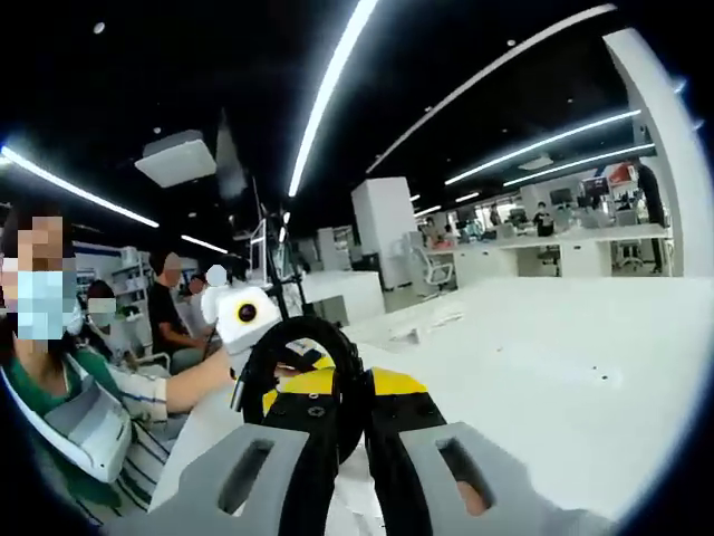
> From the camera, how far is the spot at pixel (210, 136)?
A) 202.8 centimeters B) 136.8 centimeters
A)
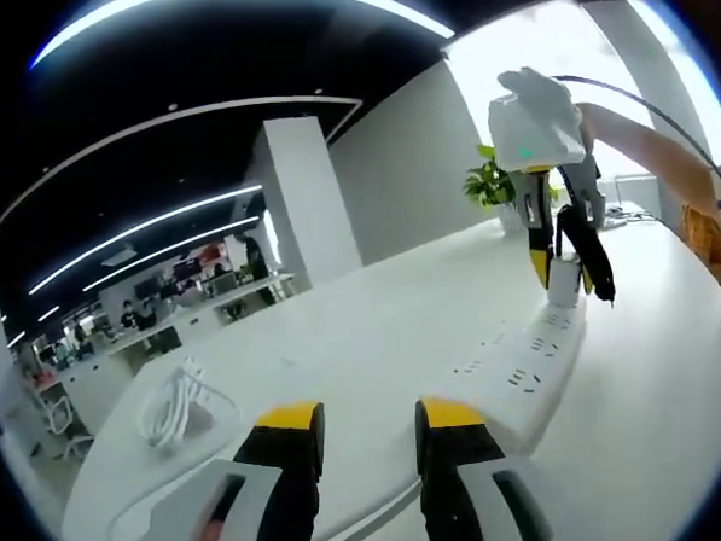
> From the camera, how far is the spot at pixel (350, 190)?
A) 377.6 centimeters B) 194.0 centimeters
A)
